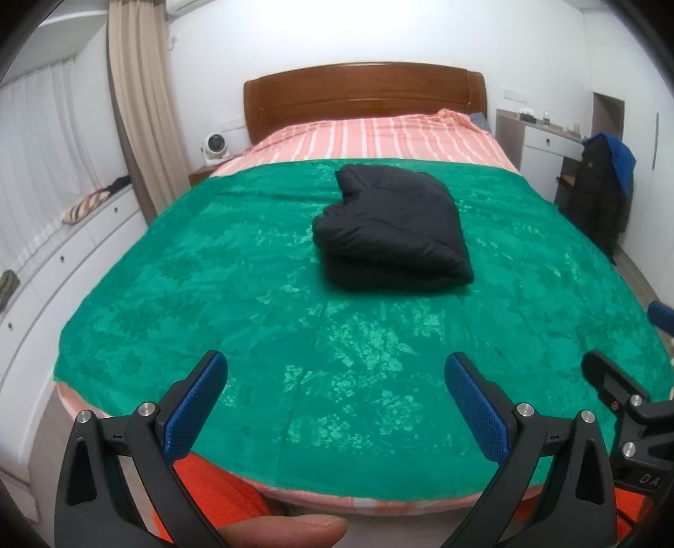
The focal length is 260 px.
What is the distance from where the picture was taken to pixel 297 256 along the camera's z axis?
0.507m

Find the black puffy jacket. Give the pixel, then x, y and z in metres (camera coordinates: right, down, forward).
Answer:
(392, 227), at (0.084, -0.074, 0.359)

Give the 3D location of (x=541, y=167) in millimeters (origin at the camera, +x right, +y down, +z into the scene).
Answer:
(1464, -794, 1263)

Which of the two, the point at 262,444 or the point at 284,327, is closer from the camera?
the point at 262,444

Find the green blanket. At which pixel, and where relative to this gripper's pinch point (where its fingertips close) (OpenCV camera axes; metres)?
(253, 295), offset (-0.136, -0.009, 0.299)

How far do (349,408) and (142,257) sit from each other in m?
0.740

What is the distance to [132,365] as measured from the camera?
1.054 ft

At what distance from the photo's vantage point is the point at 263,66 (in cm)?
141.2

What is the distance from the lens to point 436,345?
0.311m

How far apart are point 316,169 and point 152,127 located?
1.605 metres

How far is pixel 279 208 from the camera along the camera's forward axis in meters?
0.729

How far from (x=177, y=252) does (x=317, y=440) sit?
59.9 centimetres

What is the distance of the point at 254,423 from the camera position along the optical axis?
251mm

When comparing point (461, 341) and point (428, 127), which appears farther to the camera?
point (428, 127)

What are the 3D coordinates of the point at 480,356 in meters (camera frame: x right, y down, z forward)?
(0.190, 0.098, 0.288)

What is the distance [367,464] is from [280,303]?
272 mm

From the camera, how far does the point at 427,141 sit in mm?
1311

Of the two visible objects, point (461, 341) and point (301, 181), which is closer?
point (461, 341)

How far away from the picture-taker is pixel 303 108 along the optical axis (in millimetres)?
1571
